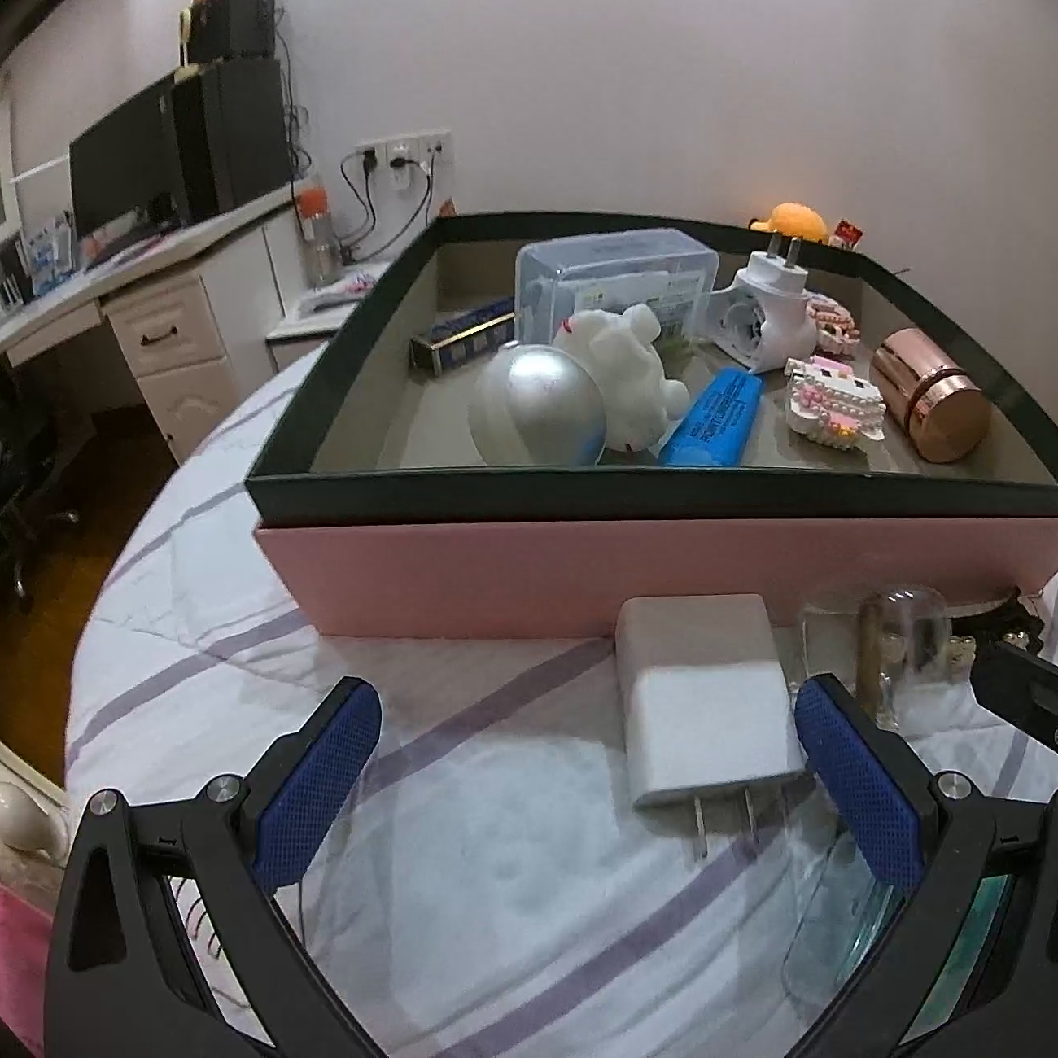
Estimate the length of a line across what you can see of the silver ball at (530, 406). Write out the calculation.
Real size ≈ 4.1 cm
Edges: (468, 406), (603, 406)
Apparent size = 603 − 468 = 135 px
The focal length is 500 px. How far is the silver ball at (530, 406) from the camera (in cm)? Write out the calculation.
Distance from the camera = focal length × real size / apparent size = 500 × 4.1 / 135 = 15.2 cm
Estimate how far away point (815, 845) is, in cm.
9.7
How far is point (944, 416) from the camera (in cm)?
17.6
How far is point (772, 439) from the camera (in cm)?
19.6
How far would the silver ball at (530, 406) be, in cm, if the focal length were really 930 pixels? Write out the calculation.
Distance from the camera = focal length × real size / apparent size = 930 × 4.1 / 135 = 28.2 cm
